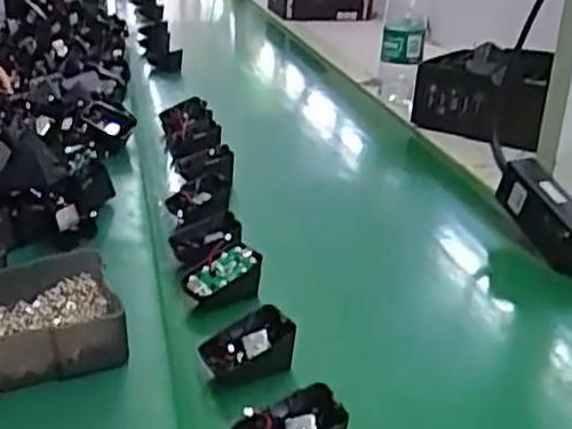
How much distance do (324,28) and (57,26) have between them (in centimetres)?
81.8

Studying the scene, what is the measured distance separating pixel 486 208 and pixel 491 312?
0.190 metres

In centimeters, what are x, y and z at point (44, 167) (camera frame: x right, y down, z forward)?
(-25.0, -4.9, 78.0)

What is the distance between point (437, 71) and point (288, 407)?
0.751 metres

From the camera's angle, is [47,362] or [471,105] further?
[471,105]

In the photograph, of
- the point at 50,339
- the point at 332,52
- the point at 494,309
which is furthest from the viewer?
the point at 332,52

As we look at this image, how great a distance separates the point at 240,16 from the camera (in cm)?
248.0

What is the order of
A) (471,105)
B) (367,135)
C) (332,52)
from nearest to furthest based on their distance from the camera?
(471,105) < (367,135) < (332,52)

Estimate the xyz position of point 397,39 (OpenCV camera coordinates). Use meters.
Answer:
(0.175, -0.276, 1.237)

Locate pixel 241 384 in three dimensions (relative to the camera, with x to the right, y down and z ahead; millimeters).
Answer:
(-33, 127, 573)

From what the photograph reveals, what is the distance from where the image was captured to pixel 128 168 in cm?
98.6

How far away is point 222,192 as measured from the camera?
2.692 ft

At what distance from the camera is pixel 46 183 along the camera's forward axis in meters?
0.765

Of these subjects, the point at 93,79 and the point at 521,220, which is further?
the point at 93,79

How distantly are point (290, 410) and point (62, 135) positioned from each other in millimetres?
545

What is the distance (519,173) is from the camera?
78.1cm

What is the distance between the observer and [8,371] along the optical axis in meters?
0.535

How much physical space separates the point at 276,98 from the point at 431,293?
2.561 feet

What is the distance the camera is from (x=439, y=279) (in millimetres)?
1073

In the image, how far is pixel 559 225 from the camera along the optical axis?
2.420 feet

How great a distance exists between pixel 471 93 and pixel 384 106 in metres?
0.183

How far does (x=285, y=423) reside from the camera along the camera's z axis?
0.510m

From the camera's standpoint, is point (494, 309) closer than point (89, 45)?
Yes
